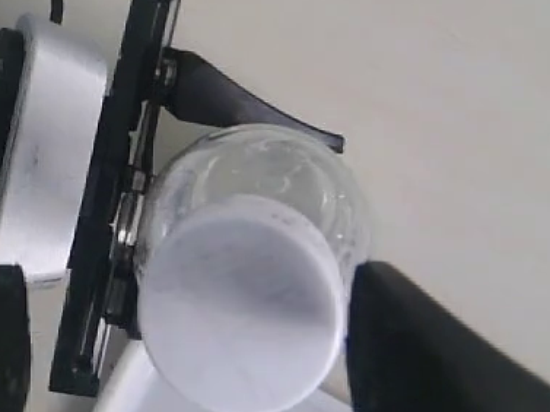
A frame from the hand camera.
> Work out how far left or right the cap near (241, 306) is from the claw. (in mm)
9 mm to the right
